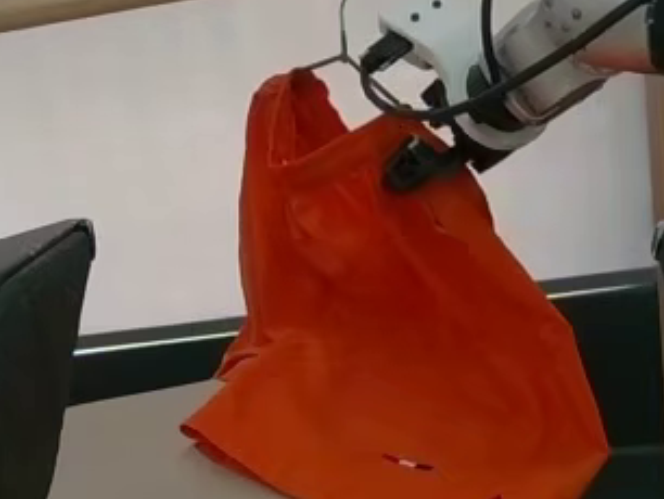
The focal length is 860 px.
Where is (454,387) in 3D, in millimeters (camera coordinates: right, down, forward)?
(81, 91, 576)

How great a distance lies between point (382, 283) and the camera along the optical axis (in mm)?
624

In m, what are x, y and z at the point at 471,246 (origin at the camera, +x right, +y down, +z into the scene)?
(0.092, -0.003, 0.574)

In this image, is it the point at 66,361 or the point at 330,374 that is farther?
the point at 330,374

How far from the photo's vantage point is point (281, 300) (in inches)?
26.23

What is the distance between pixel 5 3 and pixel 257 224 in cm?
25.5

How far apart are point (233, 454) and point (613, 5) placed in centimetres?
34.3

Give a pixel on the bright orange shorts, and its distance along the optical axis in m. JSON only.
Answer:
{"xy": [382, 337], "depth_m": 0.628}

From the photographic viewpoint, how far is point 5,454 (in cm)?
7.5

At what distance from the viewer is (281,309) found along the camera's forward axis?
66.7 centimetres

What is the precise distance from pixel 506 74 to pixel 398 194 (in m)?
0.131

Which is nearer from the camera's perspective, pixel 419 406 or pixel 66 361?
pixel 66 361

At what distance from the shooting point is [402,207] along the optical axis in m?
0.599

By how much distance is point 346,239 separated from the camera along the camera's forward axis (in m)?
0.632

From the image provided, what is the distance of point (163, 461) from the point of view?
57.9 centimetres

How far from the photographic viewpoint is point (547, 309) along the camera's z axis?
1.774ft

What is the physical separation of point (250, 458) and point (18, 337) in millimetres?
480
